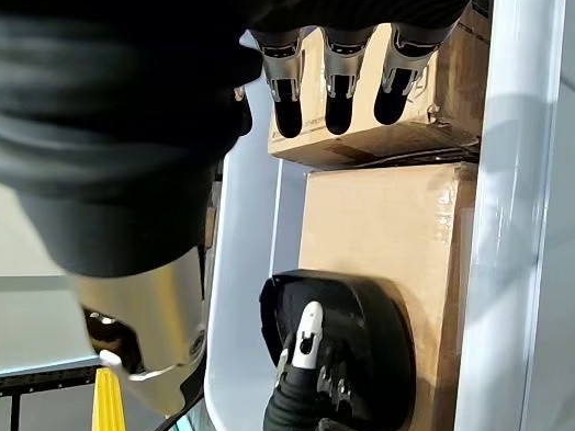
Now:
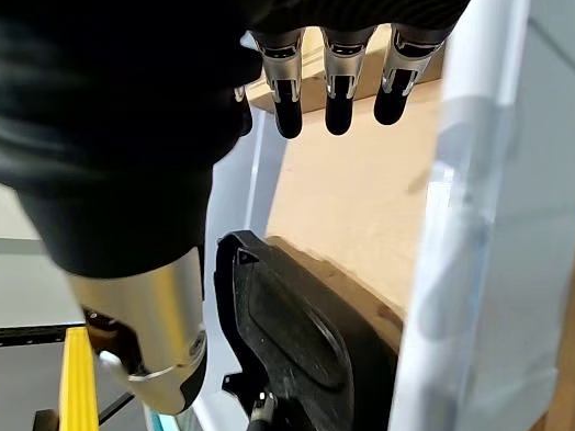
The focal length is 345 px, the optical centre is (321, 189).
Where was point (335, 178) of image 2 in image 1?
[358, 221]
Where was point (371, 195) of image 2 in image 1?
[398, 242]
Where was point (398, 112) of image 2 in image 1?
on the gripper
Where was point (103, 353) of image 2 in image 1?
on the gripper
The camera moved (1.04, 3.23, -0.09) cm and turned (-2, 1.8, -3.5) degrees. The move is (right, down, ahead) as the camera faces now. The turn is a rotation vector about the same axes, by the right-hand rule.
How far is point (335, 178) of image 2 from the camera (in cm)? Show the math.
In image 1: (358, 221)
Lens distortion: small
With the camera's turn undone = (358, 221) rotated by (2, -1.8, 3.5) degrees = (345, 211)
Parallax in y = 211 - 178 = 33 px
Pixels from centre = 211 - 189 = 22 px
Depth = (focal length * move down - pixels from centre * move ahead) / parallax = (345 * 3.23 - 22 * (-0.09)) / 33 = (1114.35 - (-1.98)) / 33 = 1116.33 / 33 = 33.8 cm
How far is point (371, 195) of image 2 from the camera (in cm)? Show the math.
In image 1: (398, 242)
Lens distortion: small
With the camera's turn undone = (398, 242) rotated by (2, -1.8, 3.5) degrees = (383, 234)
Parallax in y = 234 - 195 = 39 px
Pixels from centre = 234 - 189 = 45 px
Depth = (focal length * move down - pixels from centre * move ahead) / parallax = (345 * 3.23 - 45 * (-0.09)) / 39 = (1114.35 - (-4.05)) / 39 = 1118.4 / 39 = 28.7 cm
